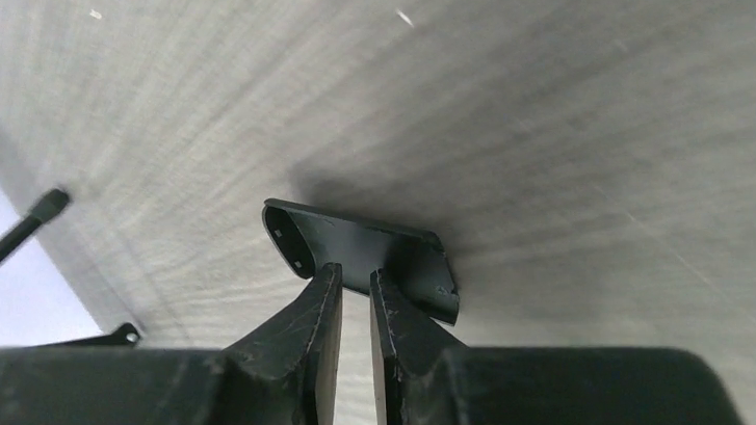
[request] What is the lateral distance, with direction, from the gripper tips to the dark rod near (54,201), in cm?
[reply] Left: 22.5cm.
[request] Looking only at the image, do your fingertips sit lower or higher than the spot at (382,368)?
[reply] Higher.
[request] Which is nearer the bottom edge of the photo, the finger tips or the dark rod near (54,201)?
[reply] The finger tips.
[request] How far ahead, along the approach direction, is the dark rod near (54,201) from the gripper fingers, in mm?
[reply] Approximately 138mm.
